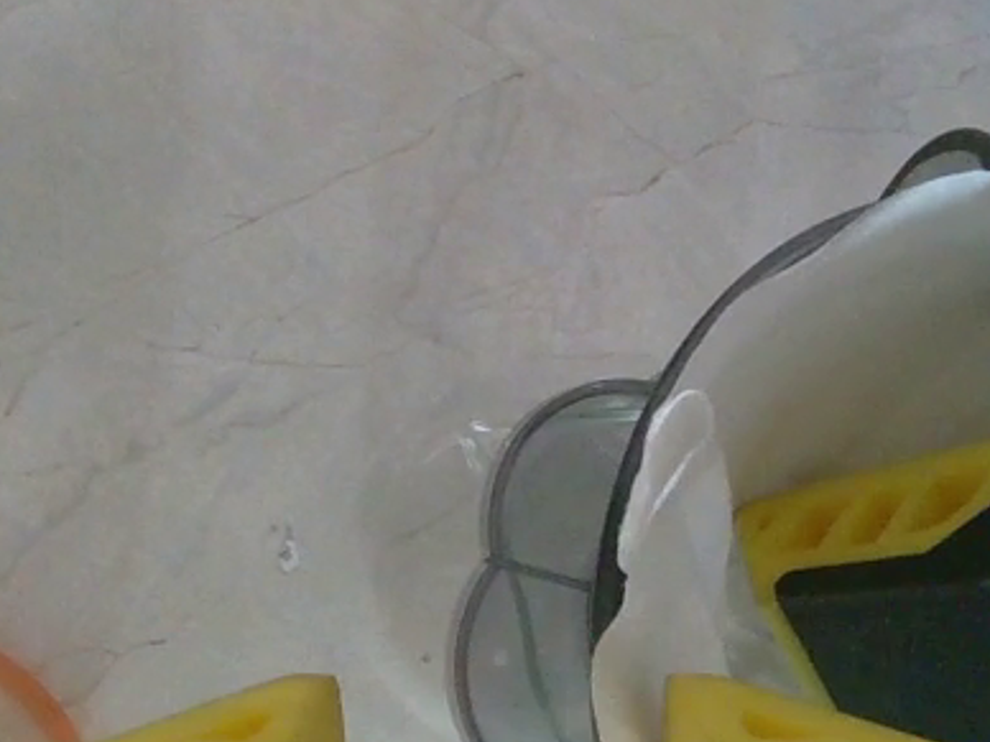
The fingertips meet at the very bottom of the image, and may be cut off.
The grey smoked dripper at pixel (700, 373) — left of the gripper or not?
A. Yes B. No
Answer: B
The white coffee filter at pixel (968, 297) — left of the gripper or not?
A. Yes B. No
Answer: B
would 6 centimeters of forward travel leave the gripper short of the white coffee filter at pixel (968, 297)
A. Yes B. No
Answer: B
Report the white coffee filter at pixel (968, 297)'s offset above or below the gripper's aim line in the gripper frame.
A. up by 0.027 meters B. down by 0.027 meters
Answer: A
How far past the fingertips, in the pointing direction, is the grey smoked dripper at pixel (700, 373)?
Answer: 0.025 meters
